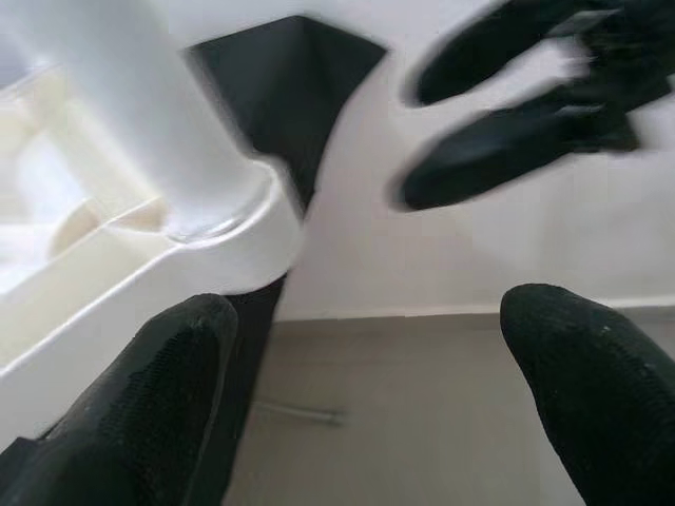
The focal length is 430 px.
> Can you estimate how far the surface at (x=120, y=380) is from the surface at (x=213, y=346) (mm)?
22 millimetres.
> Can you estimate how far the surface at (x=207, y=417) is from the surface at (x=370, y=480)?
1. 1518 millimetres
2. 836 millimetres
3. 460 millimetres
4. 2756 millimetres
2.
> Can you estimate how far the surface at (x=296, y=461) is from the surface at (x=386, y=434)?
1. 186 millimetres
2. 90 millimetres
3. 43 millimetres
1.
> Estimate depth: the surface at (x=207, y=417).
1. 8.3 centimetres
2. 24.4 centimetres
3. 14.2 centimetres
1.
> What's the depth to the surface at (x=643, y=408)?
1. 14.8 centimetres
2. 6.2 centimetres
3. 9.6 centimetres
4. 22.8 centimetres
2.
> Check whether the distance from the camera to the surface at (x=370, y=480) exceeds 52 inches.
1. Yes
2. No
2.
